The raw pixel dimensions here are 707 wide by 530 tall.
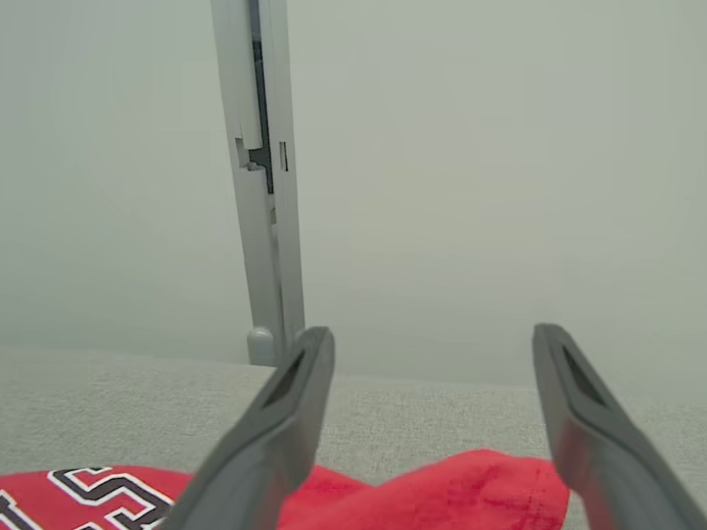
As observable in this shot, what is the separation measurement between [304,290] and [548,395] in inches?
24.08

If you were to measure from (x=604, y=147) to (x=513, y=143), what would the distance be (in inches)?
4.04

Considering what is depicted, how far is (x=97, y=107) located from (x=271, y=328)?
345 mm

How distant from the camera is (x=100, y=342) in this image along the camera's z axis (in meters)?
0.788

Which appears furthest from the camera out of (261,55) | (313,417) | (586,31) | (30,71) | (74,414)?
(30,71)

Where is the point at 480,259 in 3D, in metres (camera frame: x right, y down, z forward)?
(0.163, -0.006, 0.629)

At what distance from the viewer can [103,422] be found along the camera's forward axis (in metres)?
0.361

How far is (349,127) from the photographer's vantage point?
60.3 cm

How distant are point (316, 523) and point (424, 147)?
46.4 centimetres

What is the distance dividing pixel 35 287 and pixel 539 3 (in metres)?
0.759

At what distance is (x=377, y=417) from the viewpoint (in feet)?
1.195

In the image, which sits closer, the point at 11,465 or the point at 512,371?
the point at 11,465

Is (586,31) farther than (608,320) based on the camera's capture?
No

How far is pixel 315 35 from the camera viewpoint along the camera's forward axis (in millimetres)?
575

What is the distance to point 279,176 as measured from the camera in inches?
25.33

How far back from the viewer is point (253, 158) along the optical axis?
645 millimetres

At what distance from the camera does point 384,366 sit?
0.711 metres

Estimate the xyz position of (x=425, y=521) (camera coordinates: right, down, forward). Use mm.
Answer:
(33, 119, 224)

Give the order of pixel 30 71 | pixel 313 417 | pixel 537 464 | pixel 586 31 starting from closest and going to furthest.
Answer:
1. pixel 313 417
2. pixel 537 464
3. pixel 586 31
4. pixel 30 71

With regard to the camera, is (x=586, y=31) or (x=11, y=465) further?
(x=586, y=31)

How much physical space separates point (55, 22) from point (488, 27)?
1.604 feet

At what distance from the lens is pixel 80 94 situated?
65.2cm

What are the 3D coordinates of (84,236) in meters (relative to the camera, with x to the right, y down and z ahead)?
(-0.359, -0.037, 0.727)
